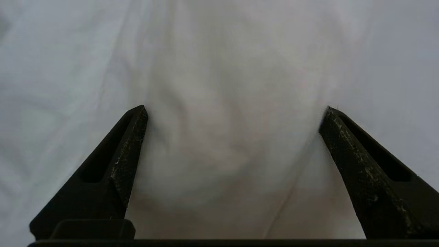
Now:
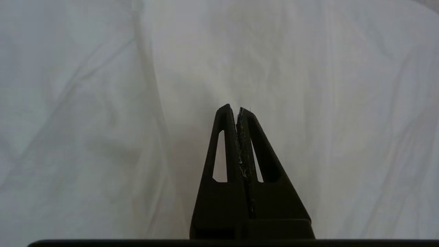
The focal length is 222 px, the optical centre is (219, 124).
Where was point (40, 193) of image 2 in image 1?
[90, 76]
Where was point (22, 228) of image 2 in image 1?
[69, 109]
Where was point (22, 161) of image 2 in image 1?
[76, 38]
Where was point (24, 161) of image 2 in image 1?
[79, 38]
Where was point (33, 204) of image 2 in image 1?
[81, 86]
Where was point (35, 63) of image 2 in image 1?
out of view
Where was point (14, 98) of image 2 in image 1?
out of view
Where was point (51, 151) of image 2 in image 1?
[107, 34]
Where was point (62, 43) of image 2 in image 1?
out of view
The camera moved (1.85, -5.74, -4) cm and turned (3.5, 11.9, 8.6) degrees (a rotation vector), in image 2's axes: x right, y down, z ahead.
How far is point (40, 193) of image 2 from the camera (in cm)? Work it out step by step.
Match in image 1: (90, 76)
Lens distortion: small
Without the rotation = (90, 76) rotated by (-3.5, -11.9, -8.6) degrees = (15, 110)
Shift in y = 110 - 193 = -83 px
Pixels from centre = 110 - 124 = -14 px
Depth = (focal length * move down - pixels from centre * move ahead) / shift = (222 * (-5.74) - (-14) * (-4)) / (-83) = (-1274.28 - 56) / (-83) = -1330.28 / (-83) = 16.0 cm
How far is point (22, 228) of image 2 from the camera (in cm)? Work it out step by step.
Match in image 1: (69, 109)
Lens distortion: small
Without the rotation = (69, 109) rotated by (-3.5, -11.9, -8.6) degrees = (-10, 152)
Shift in y = 152 - 228 = -76 px
Pixels from centre = 152 - 124 = 28 px
Depth = (focal length * move down - pixels from centre * move ahead) / shift = (222 * (-5.74) - 28 * (-4)) / (-76) = (-1274.28 - (-112)) / (-76) = -1162.28 / (-76) = 15.3 cm
